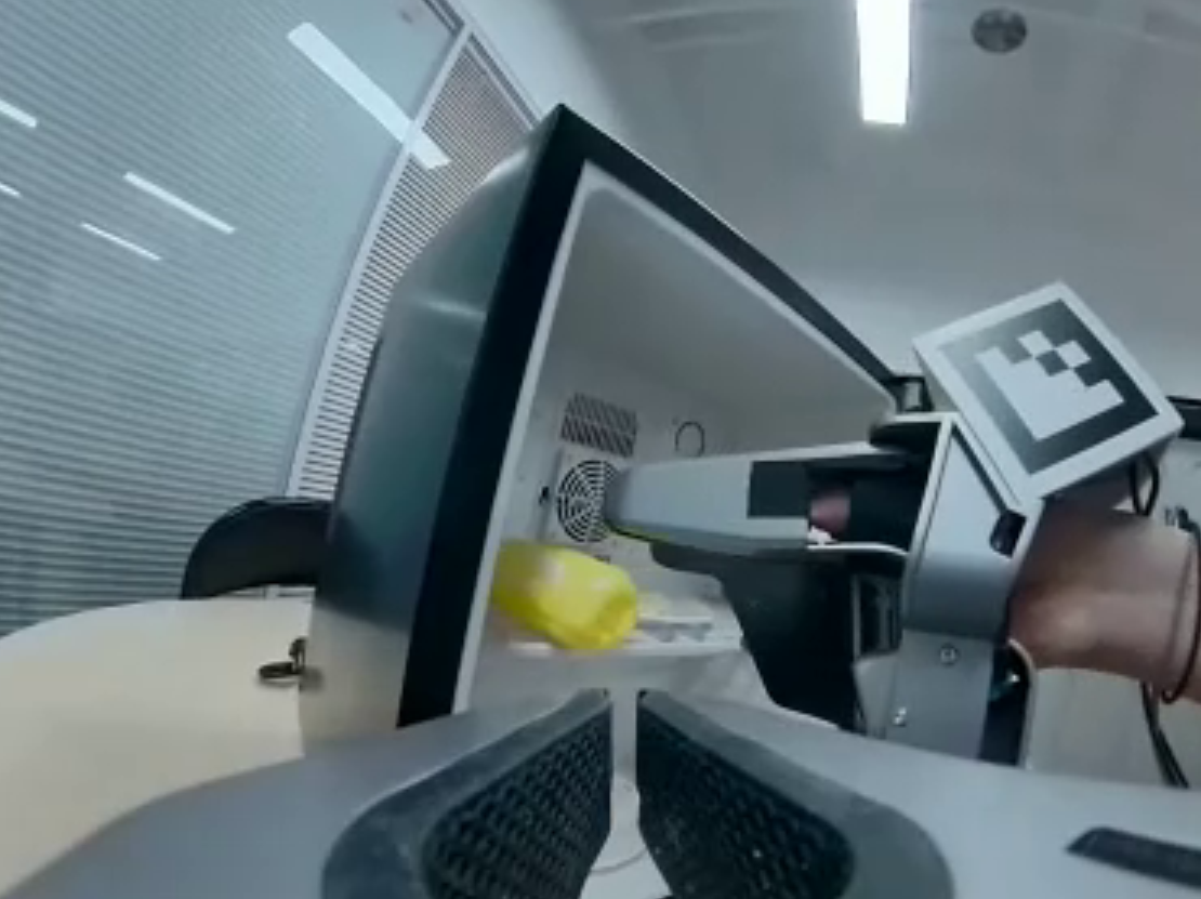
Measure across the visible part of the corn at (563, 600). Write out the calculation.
True span ≈ 5.1 cm
Edges: (549, 645), (580, 552)
Apparent span = √((580 − 549)² + (645 − 552)²) = 98 px
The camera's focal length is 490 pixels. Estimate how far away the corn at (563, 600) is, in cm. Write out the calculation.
Distance = focal length × true span / apparent span = 490 × 5.1 / 98 = 25.5 cm
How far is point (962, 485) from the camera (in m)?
0.119
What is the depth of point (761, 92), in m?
2.333
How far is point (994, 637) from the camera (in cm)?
11.0
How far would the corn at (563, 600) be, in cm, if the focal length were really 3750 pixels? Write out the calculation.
Distance = focal length × true span / apparent span = 3750 × 5.1 / 98 = 195.2 cm
